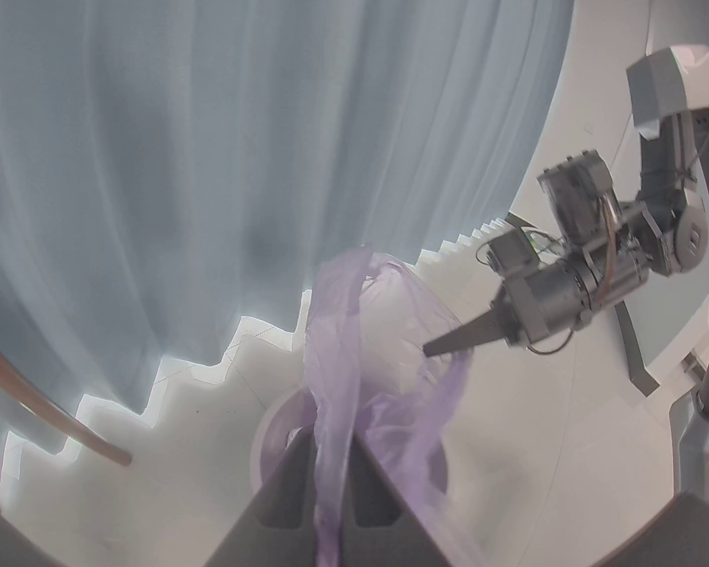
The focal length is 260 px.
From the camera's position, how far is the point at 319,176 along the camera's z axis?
0.401m

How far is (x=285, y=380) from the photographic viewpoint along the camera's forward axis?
57.4cm

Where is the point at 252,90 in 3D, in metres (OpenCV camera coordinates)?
(-0.144, -0.292, 0.317)

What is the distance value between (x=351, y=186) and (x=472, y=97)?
20.29 inches

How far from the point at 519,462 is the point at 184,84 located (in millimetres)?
915

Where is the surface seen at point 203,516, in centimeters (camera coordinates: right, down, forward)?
(-24.9, 40.7, 30.5)

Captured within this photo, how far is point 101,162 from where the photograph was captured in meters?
0.222

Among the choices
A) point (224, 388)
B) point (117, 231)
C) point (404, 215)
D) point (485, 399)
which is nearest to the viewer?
point (117, 231)

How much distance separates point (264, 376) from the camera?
56.8 cm

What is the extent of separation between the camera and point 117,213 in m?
0.273

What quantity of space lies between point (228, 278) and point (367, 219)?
1.133ft

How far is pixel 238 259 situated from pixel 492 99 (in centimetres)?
98.6

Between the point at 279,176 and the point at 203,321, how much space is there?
29.0 cm

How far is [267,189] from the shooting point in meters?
0.422

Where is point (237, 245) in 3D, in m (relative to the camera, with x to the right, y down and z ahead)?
(-0.234, -0.077, 0.490)

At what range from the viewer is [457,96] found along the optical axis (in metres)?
0.621

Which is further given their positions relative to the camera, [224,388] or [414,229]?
[414,229]

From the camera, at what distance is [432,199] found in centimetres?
87.1

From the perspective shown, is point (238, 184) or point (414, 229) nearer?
point (238, 184)

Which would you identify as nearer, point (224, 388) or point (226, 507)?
point (226, 507)

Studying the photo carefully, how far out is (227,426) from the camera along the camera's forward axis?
45.1cm

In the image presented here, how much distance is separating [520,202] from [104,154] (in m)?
2.330

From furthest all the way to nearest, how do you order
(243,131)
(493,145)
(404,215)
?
(493,145) > (404,215) > (243,131)
